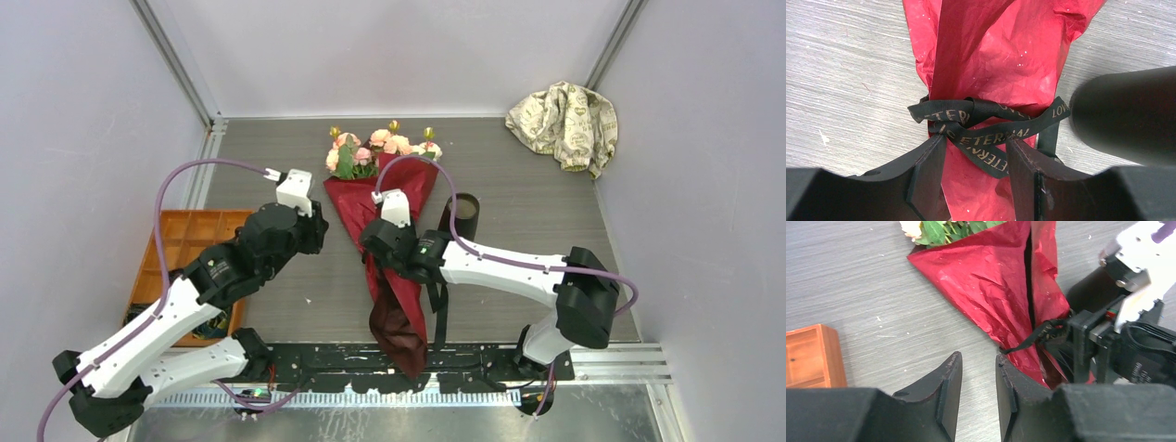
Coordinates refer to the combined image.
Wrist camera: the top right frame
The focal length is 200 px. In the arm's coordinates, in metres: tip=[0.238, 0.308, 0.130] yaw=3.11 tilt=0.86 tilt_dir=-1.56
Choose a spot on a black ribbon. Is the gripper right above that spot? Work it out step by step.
Black ribbon: at (988, 133)
Where the gripper would land: (974, 137)
Gap right in the picture ≈ 0.011 m
Gap up in the picture ≈ 0.003 m
Picture right, in the arm's axes = (cos(yaw), sin(yaw)) = (cos(3.11), sin(3.11)) = (-1.000, 0.032)
Picture up, in the arm's axes = (-sin(yaw), cos(yaw)) = (-0.032, -1.000)
Move = gap right × picture right + gap up × picture up = 0.011 × (-1.000, 0.032) + 0.003 × (-0.032, -1.000) = (-0.011, -0.003) m
Goal = tip + move = (0.238, 0.308) + (-0.011, -0.003) = (0.227, 0.305) m
Distance to move = √((-0.011)² + (-0.003)²) = 0.011 m
Lined up (within 0.02 m)? 0.011 < 0.02, so yes
